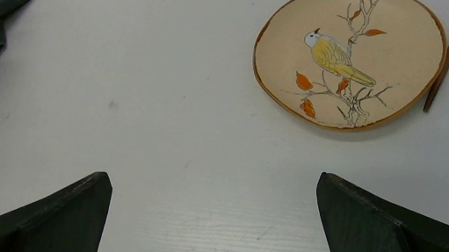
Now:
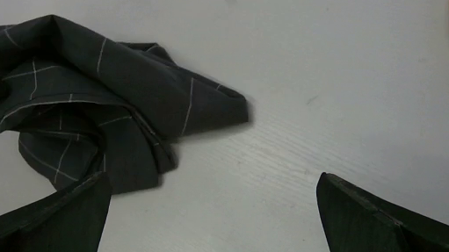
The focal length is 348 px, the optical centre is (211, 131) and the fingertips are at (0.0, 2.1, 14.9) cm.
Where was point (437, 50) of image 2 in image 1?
[259, 105]
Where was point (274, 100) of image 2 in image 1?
[160, 172]
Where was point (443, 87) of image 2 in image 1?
[271, 128]
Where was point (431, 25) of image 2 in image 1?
[251, 89]
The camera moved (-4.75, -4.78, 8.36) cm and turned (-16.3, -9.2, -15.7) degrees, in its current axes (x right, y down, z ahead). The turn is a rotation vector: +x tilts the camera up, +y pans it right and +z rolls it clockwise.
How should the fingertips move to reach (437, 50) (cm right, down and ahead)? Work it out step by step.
In image 1: (259, 105)
Lens distortion: small
With the camera's turn undone = (259, 105) rotated by (16.3, 9.2, 15.7) degrees = (342, 22)
Parallax in x = 342 - 437 = -95 px
Pixels from centre = 342 - 211 = 131 px
Depth = (focal length * move right - pixels from centre * move ahead) / parallax = (348 * (-4.75) - 131 * 8.36) / (-95) = (-1653 - 1095.16) / (-95) = -2748.16 / (-95) = 28.9 cm
Right of the camera ~ 19.1 cm
Down from the camera ~ -6.8 cm
Offset = (right, down, depth) - fingertips = (19.1, -6.8, 28.9) - (0.0, 2.1, 14.9) = (19.1, -8.9, 14.0) cm
Between the fingers? no
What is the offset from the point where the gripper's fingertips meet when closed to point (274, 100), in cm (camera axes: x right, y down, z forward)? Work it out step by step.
In image 1: (160, 172)
Lens distortion: small
With the camera's turn undone = (160, 172) rotated by (16.3, 9.2, 15.7) degrees = (220, 66)
Parallax in x = 220 - 274 = -54 px
Pixels from centre = 220 - 211 = 9 px
Depth = (focal length * move right - pixels from centre * move ahead) / parallax = (348 * (-4.75) - 9 * 8.36) / (-54) = (-1653 - 75.24) / (-54) = -1728.24 / (-54) = 32.0 cm
Right of the camera = (x - centre x) * depth / focal length = (274 - 211) * 32.0 / 348 = 5.8 cm
Down from the camera = (y - centre y) * depth / focal length = (100 - 131) * 32.0 / 348 = -2.9 cm
Offset = (right, down, depth) - fingertips = (5.8, -2.9, 32.0) - (0.0, 2.1, 14.9) = (5.8, -5.0, 17.1) cm
Between the fingers? no
